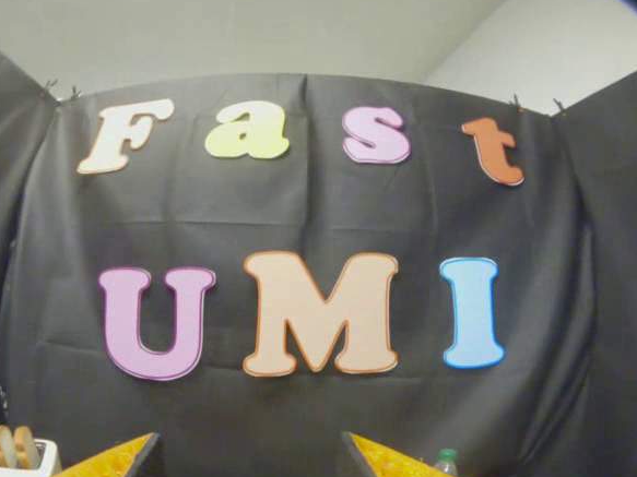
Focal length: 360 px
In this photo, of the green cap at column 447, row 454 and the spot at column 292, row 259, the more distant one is the spot at column 292, row 259.
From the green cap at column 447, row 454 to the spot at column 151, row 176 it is 40.3 in.
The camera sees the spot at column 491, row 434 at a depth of 27.3 in.
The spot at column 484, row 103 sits 44.7 in from the camera.
